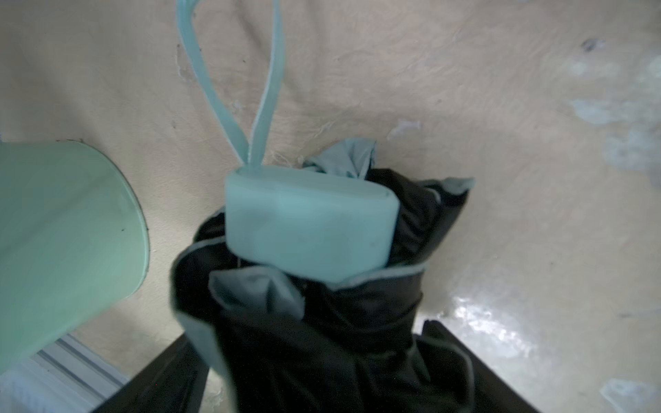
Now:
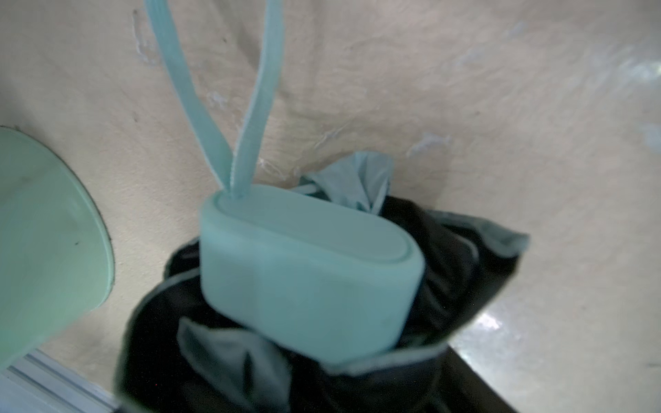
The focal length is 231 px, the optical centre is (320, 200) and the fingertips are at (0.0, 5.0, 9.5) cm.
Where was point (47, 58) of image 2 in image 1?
[109, 84]
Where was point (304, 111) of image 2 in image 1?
[305, 110]
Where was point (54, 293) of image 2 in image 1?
[103, 272]
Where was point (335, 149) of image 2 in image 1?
[330, 139]
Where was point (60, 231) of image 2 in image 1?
[109, 218]
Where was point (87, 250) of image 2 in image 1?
[129, 237]
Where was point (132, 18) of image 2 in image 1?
[176, 50]
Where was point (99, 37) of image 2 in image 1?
[150, 66]
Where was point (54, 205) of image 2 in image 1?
[105, 198]
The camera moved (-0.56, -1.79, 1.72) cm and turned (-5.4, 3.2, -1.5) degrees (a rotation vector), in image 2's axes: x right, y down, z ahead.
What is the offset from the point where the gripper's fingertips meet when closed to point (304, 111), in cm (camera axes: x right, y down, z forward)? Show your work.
In image 1: (305, 110)
Lens distortion: small, but non-square pixels can throw off triangulation
Estimated depth ≈ 7.9 cm
Right of the camera = (x - centre x) * depth / focal length = (304 - 320) * 7.9 / 231 = -0.5 cm
Down from the camera = (y - centre y) * depth / focal length = (111 - 200) * 7.9 / 231 = -3.0 cm
Offset = (right, down, depth) - fingertips = (-0.5, -3.0, 7.9) - (0.0, 5.0, 9.5) = (-0.5, -8.0, -1.6) cm
Between the fingers? no
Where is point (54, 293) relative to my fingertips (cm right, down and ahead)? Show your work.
In image 1: (103, 272)
Lens distortion: small
Corrected for the turn = (103, 272) rotated by (5.4, -3.2, 1.5) degrees = (81, 246)
Disparity in y = 246 - 293 = -47 px
Pixels from centre = 246 - 200 = 46 px
Depth = (focal length * move down - pixels from centre * move ahead) / disparity = (231 * (-1.79) - 46 * 1.72) / (-47) = (-413.49 - 79.12) / (-47) = -492.61 / (-47) = 10.5 cm
Right of the camera ≈ -12.1 cm
Down from the camera ≈ 4.0 cm
Offset = (right, down, depth) - fingertips = (-12.1, 4.0, 10.5) - (0.0, 5.0, 9.5) = (-12.1, -1.0, 1.0) cm
Between the fingers? no
